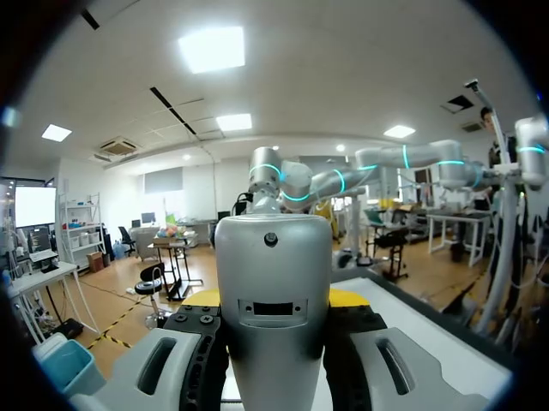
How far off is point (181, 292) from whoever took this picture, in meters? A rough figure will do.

About 2.0 m

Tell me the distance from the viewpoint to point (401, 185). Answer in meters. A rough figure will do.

About 4.2 m

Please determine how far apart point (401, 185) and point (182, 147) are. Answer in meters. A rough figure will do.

About 5.7 m

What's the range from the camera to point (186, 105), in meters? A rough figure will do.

About 2.1 m

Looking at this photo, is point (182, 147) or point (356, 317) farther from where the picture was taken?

Point (182, 147)

